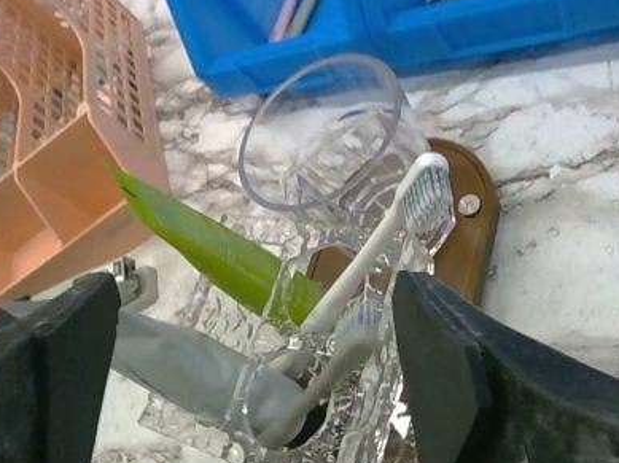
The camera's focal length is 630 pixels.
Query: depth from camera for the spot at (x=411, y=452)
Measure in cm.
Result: 27.5 cm
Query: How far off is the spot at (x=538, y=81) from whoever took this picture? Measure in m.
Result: 0.370 m
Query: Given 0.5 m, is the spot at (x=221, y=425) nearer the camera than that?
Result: Yep
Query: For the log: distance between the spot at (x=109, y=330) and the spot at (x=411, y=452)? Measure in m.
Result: 0.181 m
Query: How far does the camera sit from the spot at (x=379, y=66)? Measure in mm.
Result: 275 mm
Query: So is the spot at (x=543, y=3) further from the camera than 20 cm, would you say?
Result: Yep
